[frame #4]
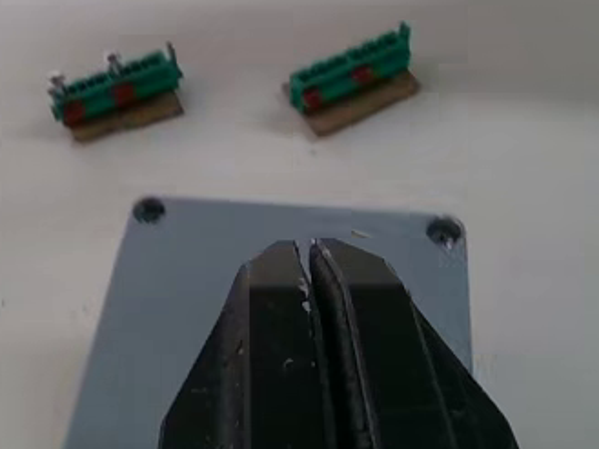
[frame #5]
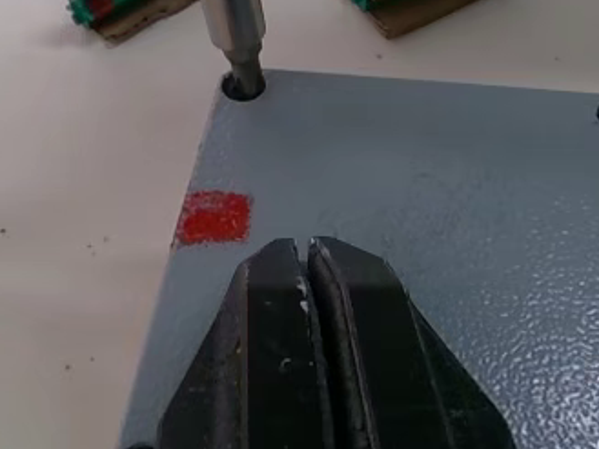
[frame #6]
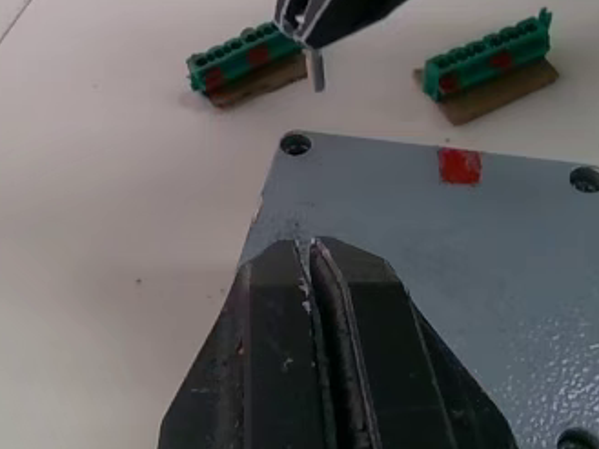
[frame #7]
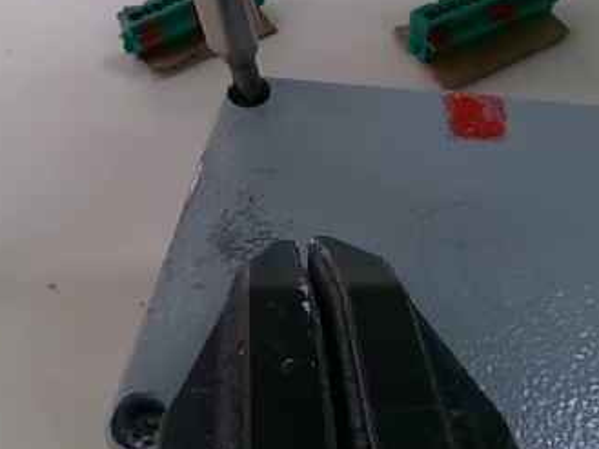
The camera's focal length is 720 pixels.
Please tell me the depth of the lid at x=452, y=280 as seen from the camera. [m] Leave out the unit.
0.105
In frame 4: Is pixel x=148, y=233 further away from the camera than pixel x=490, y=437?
Yep.
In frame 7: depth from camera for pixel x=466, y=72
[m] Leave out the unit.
0.211
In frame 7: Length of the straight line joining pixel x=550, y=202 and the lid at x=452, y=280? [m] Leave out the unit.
0.021
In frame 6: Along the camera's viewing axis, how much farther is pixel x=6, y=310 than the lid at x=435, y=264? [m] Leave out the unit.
0.067
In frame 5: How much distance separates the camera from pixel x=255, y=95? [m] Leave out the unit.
0.124
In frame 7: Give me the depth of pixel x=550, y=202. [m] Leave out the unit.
0.113
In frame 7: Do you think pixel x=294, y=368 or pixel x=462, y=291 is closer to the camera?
pixel x=294, y=368
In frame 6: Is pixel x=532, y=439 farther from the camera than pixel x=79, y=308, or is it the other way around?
pixel x=79, y=308
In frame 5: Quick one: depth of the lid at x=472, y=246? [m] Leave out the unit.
0.107
